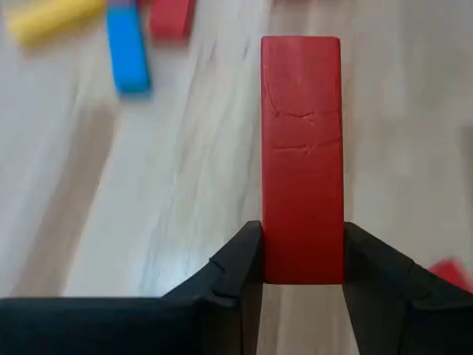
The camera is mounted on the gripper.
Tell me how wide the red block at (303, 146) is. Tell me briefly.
For the red block at (303, 146), the width is 24mm.

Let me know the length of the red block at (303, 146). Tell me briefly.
Along its longest axis, the red block at (303, 146) measures 73mm.

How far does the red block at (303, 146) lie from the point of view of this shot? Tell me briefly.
The red block at (303, 146) has a depth from the camera of 94mm.

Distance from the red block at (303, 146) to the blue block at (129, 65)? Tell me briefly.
The estimated distance from the red block at (303, 146) to the blue block at (129, 65) is 195mm.

